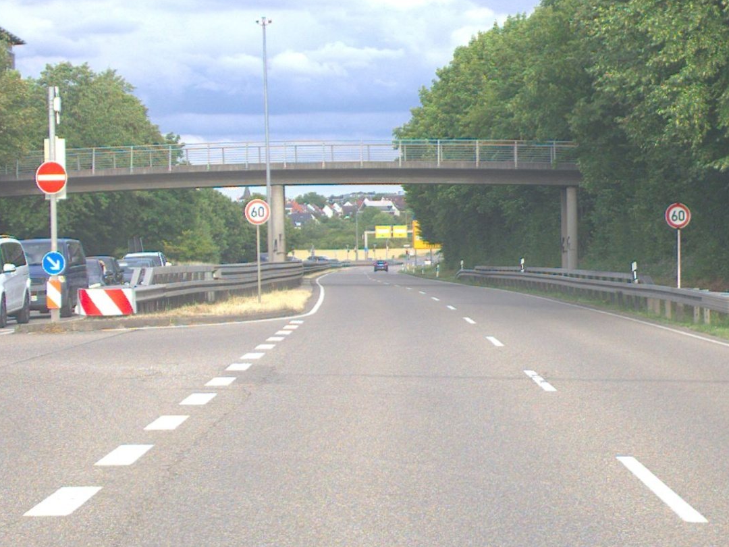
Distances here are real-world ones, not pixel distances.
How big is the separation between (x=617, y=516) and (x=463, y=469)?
2833 millimetres

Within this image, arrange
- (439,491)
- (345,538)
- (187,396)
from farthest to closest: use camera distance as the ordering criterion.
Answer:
(187,396), (439,491), (345,538)

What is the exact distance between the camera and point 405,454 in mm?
16989

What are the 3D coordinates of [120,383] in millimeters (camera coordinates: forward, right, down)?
(26220, -2757, 1230)

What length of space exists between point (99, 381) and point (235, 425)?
654 cm

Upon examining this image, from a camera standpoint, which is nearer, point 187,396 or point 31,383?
point 187,396

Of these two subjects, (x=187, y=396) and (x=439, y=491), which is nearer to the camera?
(x=439, y=491)

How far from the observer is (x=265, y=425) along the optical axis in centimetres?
1993

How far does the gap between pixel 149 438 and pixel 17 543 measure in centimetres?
658

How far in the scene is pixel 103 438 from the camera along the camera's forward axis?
18400mm

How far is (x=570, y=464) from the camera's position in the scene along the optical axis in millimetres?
16345

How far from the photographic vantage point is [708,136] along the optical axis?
1899 inches

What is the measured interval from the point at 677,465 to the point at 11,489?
4719 mm

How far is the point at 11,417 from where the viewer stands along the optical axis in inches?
815

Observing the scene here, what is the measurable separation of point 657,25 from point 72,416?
95.4ft

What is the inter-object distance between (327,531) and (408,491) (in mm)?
2170

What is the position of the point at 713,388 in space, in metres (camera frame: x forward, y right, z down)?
(25.25, 3.82, 1.25)

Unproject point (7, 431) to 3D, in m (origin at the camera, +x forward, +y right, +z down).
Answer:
(19.34, -2.97, 1.31)

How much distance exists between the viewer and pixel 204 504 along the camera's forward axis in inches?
545

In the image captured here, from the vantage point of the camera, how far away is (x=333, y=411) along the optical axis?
2149 cm

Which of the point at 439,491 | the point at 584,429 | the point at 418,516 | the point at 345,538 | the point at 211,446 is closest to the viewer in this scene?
the point at 345,538

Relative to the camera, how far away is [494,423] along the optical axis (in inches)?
792
